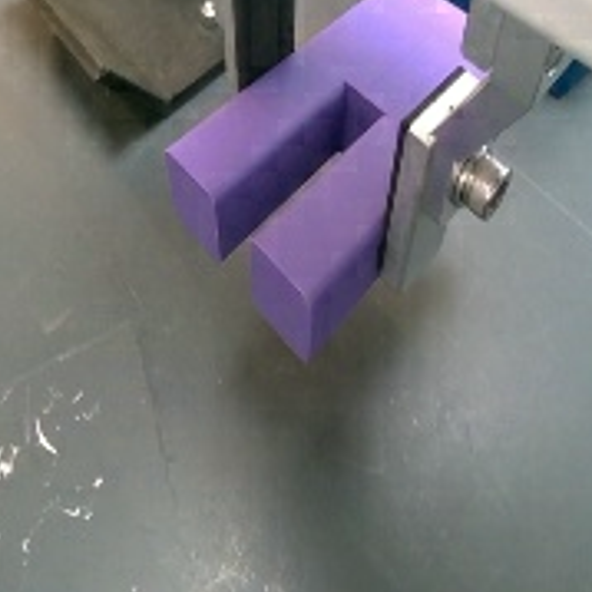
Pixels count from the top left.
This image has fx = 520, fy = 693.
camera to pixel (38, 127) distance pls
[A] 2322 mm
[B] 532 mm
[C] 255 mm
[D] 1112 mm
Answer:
C
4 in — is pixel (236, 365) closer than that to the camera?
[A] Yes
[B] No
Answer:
B
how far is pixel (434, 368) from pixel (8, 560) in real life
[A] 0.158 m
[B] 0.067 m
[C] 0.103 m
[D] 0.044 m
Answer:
A
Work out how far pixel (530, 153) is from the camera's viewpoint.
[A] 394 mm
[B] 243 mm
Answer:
B
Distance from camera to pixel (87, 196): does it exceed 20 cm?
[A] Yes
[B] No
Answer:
A
